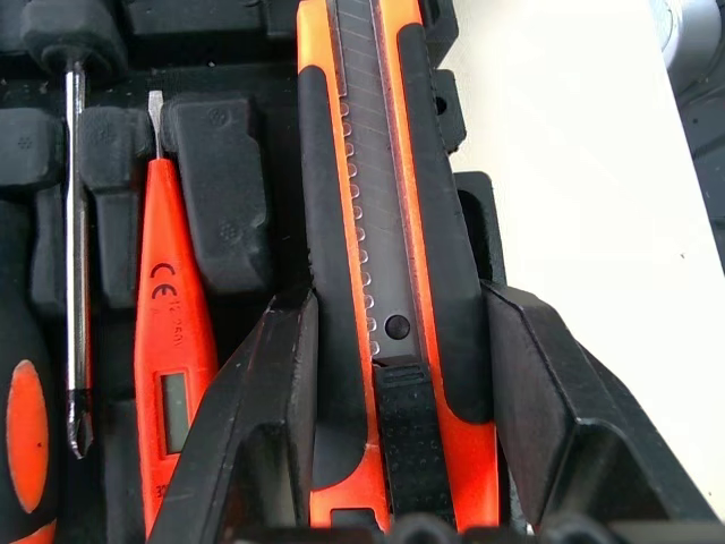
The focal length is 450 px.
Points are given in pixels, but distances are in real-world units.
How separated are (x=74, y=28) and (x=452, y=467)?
130 mm

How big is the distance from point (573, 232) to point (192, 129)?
110mm

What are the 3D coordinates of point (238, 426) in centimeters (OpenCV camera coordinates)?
(-1.7, 2.1, 6.1)

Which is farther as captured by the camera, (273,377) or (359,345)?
(359,345)

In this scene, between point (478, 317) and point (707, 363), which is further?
point (707, 363)

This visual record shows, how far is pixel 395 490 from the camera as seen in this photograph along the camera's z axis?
8.5 centimetres

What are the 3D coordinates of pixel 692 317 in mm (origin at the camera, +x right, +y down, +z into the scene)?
(100, 13, 134)

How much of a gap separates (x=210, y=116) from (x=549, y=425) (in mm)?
95

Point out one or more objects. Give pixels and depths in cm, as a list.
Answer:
- slim all-orange screwdriver (171,339): 9.3 cm

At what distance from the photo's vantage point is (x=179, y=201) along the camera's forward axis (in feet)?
0.336

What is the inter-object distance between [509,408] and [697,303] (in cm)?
9.4

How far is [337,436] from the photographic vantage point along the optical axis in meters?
0.088

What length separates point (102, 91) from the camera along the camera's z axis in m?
0.118

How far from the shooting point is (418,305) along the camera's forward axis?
3.78 inches

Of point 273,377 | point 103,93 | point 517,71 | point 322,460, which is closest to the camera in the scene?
point 273,377

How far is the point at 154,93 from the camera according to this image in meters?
0.107

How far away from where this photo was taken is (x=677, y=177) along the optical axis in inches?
5.64

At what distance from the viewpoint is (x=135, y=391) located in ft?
0.330
